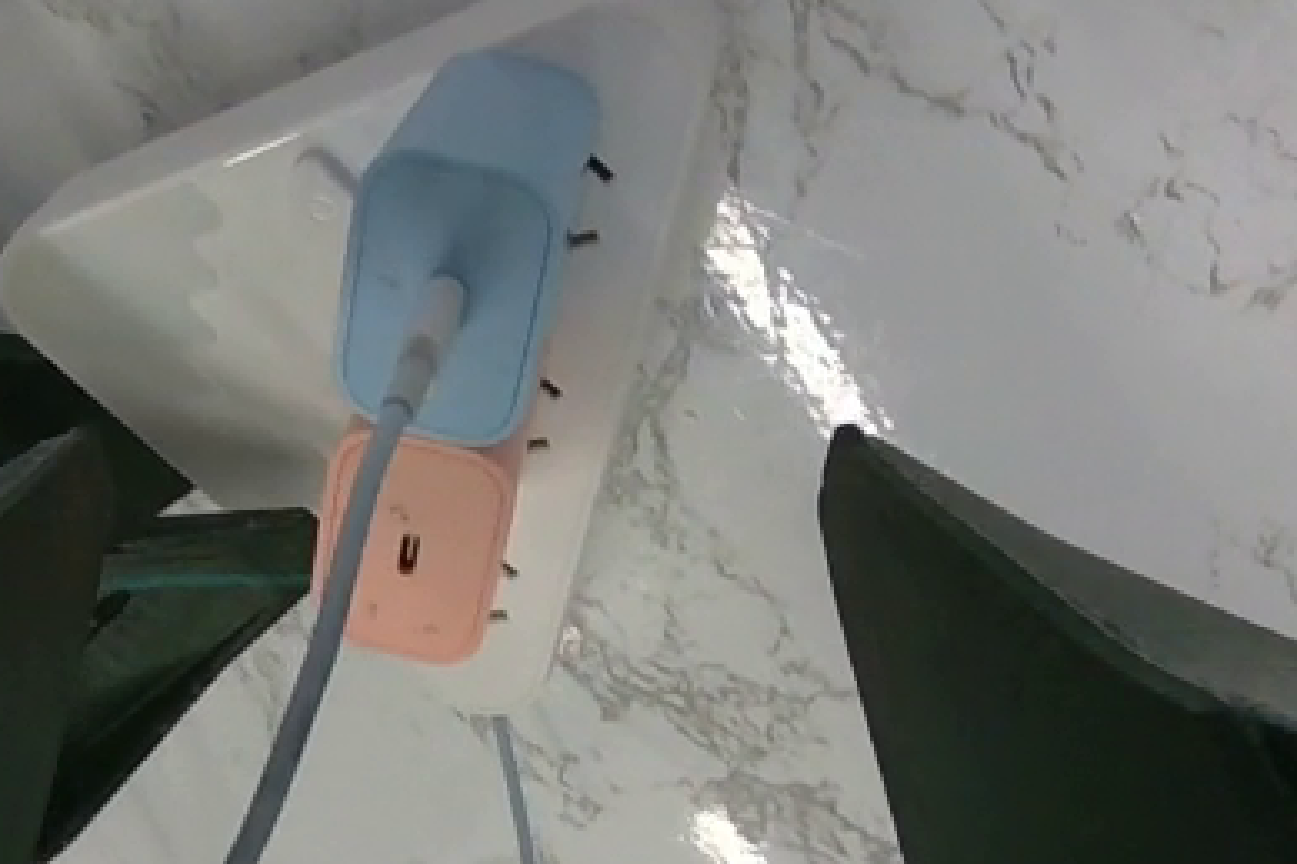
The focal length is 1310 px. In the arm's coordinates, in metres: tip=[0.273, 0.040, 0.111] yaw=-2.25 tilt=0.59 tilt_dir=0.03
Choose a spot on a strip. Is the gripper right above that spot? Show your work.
Strip: pixel (618, 115)
Spot straight below the gripper: (541, 365)
Error right in the picture ~ -0.004 m
Error up in the picture ~ 0.021 m
Picture right, in the arm's axes = (cos(yaw), sin(yaw)) = (cos(-2.25), sin(-2.25)) = (-0.628, -0.778)
Picture up, in the arm's axes = (-sin(yaw), cos(yaw)) = (0.778, -0.628)
Move = error right * picture right + error up * picture up = -0.004 * (-0.628, -0.778) + 0.021 * (0.778, -0.628) = (0.019, -0.010) m
Target = tip + move = (0.273, 0.040) + (0.019, -0.010) = (0.292, 0.030) m
Distance to move = sqrt(0.019**2 + (-0.010)**2) = 0.021 m
Lined up (within 0.02 m)? 0.021 >= 0.02, so no
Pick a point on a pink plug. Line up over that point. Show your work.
Pink plug: pixel (418, 542)
Spot straight below the gripper: (541, 365)
Error right in the picture ~ -0.019 m
Error up in the picture ~ -0.034 m
Picture right, in the arm's axes = (cos(yaw), sin(yaw)) = (cos(-2.25), sin(-2.25)) = (-0.628, -0.778)
Picture up, in the arm's axes = (-sin(yaw), cos(yaw)) = (0.778, -0.628)
Move = error right * picture right + error up * picture up = -0.019 * (-0.628, -0.778) + (-0.034) * (0.778, -0.628) = (-0.015, 0.036) m
Target = tip + move = (0.273, 0.040) + (-0.015, 0.036) = (0.258, 0.076) m
Distance to move = sqrt((-0.015)**2 + 0.036**2) = 0.039 m
Lined up already (within 0.02 m)? 0.039 >= 0.02, so no
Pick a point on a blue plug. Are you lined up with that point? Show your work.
Blue plug: pixel (458, 265)
Spot straight below the gripper: (541, 365)
Error right in the picture ~ -0.011 m
Error up in the picture ~ 0.014 m
Picture right, in the arm's axes = (cos(yaw), sin(yaw)) = (cos(-2.25), sin(-2.25)) = (-0.628, -0.778)
Picture up, in the arm's axes = (-sin(yaw), cos(yaw)) = (0.778, -0.628)
Move = error right * picture right + error up * picture up = -0.011 * (-0.628, -0.778) + 0.014 * (0.778, -0.628) = (0.018, 0.000) m
Target = tip + move = (0.273, 0.040) + (0.018, 0.000) = (0.291, 0.040) m
Distance to move = sqrt(0.018**2 + 0.000**2) = 0.018 m
Lined up (within 0.02 m)? 0.018 < 0.02, so yes
